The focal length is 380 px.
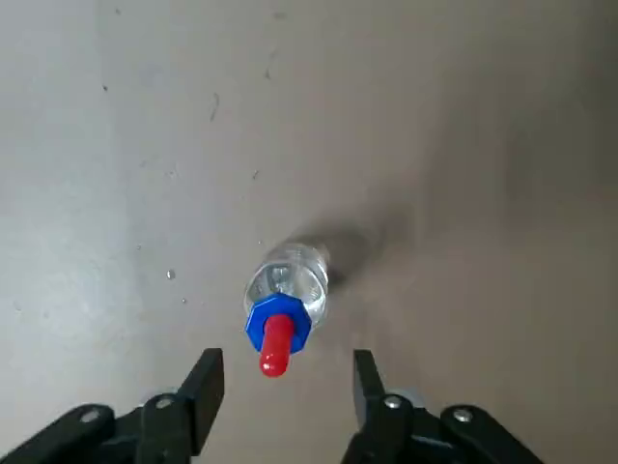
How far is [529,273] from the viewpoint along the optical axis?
0.307 metres

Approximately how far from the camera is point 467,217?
299 mm

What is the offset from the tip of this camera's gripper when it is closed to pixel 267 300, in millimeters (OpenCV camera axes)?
(-15, -18, 53)

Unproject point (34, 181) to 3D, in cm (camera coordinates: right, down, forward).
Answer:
(-22.4, -4.3, 30.1)

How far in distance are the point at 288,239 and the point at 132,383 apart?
0.641ft

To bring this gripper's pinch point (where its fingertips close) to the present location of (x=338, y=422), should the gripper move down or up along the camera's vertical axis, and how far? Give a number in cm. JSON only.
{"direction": "down", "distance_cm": 11.8}

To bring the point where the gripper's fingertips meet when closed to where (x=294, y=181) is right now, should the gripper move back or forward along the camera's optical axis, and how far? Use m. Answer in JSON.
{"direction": "forward", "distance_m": 0.141}

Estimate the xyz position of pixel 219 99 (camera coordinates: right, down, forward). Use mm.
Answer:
(-69, -103, 285)

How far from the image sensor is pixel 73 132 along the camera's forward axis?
293 mm

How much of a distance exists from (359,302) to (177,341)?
16.3cm

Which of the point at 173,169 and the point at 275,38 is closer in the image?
the point at 275,38

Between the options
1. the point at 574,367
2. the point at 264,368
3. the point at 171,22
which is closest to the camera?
the point at 264,368

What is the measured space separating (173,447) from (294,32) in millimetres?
276

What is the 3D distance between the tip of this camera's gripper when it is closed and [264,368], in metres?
0.022

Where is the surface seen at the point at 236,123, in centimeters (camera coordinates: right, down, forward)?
(-5.7, -8.5, 28.9)

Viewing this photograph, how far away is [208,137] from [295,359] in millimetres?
200

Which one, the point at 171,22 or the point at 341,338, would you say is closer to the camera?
the point at 171,22

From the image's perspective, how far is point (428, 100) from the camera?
0.282m

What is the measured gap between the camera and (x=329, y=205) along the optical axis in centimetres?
30.0

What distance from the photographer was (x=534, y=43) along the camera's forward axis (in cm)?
27.3

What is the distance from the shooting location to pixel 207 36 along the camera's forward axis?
10.90 inches

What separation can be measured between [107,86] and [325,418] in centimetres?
33.2

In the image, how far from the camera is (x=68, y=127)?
0.292 m

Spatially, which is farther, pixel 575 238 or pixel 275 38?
pixel 575 238

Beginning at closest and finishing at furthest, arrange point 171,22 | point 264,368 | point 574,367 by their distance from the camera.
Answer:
1. point 264,368
2. point 171,22
3. point 574,367

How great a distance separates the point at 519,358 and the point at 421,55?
26.5cm

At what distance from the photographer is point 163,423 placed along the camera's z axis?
95 mm
